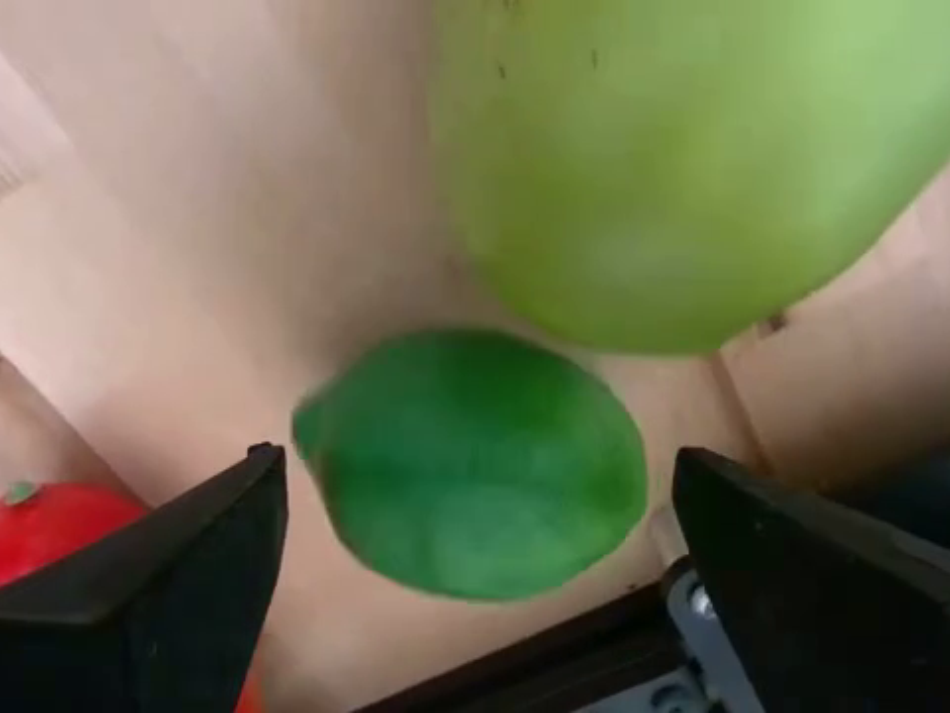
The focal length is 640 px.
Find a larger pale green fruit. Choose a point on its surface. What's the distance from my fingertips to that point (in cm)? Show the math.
Where the fingertips would meet: pixel (491, 471), depth ≈ 10.9 cm
Larger pale green fruit: pixel (693, 145), depth ≈ 6.3 cm
Forward = object depth - fingertip depth = 6.3 - 10.9 = -4.6 cm
Right of the fingertips ≈ 1.6 cm
Down from the fingertips ≈ -4.0 cm
Distance = √(forward² + right² + down²) = √((-4.6)² + 1.6² + (-4.0)²) = 6.3 cm
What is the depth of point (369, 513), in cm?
11.2
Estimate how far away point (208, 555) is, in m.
0.075
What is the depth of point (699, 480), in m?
0.098
